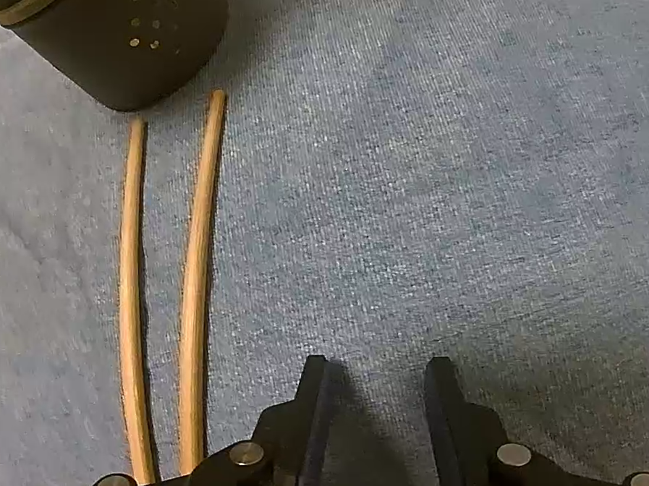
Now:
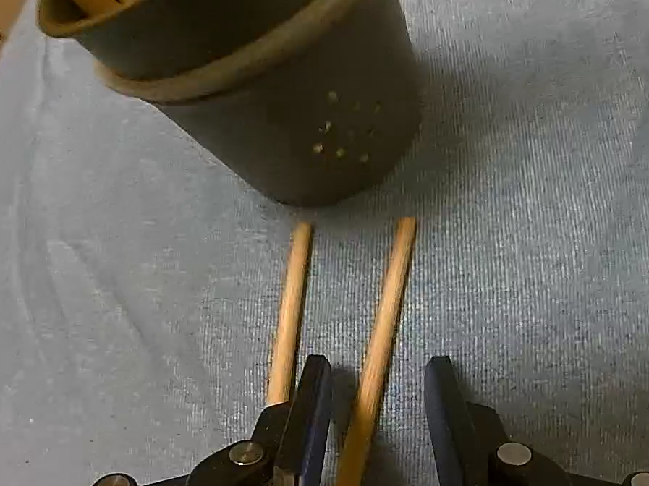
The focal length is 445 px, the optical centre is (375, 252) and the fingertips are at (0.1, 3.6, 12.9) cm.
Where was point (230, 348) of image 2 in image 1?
[95, 233]
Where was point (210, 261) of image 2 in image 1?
[75, 169]
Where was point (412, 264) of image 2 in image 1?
[225, 124]
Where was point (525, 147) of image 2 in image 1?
[310, 20]
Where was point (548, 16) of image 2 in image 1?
out of view
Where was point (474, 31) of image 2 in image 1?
out of view
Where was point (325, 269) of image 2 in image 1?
[160, 147]
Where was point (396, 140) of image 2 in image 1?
[201, 34]
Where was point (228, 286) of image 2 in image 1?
[90, 184]
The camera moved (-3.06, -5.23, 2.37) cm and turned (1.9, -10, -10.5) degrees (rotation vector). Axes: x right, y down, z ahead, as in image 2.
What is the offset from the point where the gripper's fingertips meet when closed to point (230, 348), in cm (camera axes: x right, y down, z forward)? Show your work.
Same point in image 1: (95, 233)
Lens distortion: too large to triangulate
Depth ≈ 14.2 cm
Right of the camera ≈ -4.9 cm
Down from the camera ≈ 3.2 cm
Offset = (right, down, depth) - fingertips = (-4.9, 3.2, 14.2) - (0.1, 3.6, 12.9) = (-5.0, -0.4, 1.3) cm
Would closing now pinch that exact spot? maybe
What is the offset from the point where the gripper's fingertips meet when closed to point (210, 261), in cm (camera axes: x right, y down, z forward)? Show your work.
Same point in image 1: (75, 169)
Lens distortion: too large to triangulate
Depth ≈ 15.2 cm
Right of the camera ≈ -5.9 cm
Down from the camera ≈ 0.3 cm
Offset = (right, down, depth) - fingertips = (-5.9, 0.3, 15.2) - (0.1, 3.6, 12.9) = (-6.0, -3.3, 2.3) cm
Would closing now pinch that exact spot? no
